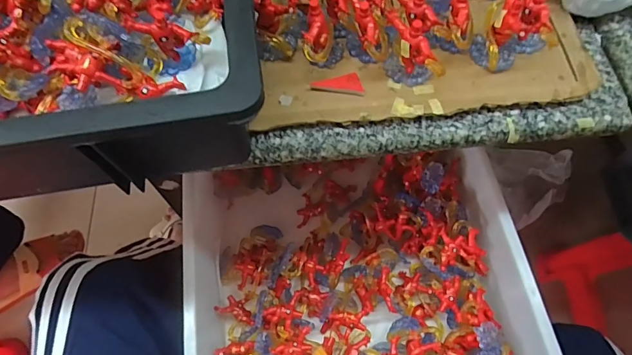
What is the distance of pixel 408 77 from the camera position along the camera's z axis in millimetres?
331

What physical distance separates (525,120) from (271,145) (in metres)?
0.20

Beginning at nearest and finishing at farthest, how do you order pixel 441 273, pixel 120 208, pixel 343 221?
pixel 441 273 < pixel 343 221 < pixel 120 208

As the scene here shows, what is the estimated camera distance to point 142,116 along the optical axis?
0.21 metres

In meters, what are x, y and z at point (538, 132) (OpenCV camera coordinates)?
(0.172, -0.035, 0.324)

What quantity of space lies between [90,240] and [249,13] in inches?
41.85

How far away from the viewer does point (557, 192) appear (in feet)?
3.58

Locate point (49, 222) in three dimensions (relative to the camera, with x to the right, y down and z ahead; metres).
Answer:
(-0.679, 0.114, 1.068)

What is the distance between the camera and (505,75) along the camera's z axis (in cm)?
33.0

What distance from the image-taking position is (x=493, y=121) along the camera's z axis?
1.069ft

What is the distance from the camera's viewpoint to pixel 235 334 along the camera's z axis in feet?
1.55

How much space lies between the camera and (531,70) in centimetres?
33.2

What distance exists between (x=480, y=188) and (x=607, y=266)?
20.81 inches

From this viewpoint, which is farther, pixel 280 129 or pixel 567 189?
pixel 567 189

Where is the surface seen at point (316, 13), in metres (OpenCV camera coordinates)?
(0.000, -0.121, 0.311)

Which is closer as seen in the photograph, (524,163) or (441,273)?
(441,273)

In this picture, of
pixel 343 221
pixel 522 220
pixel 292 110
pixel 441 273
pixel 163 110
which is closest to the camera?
pixel 163 110

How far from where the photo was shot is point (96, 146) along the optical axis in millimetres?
220

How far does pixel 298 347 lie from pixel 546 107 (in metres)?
0.33

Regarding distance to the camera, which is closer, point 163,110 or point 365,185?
point 163,110

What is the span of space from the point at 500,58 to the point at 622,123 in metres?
0.11

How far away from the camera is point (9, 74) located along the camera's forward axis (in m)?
0.31

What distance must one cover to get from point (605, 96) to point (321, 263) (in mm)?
328
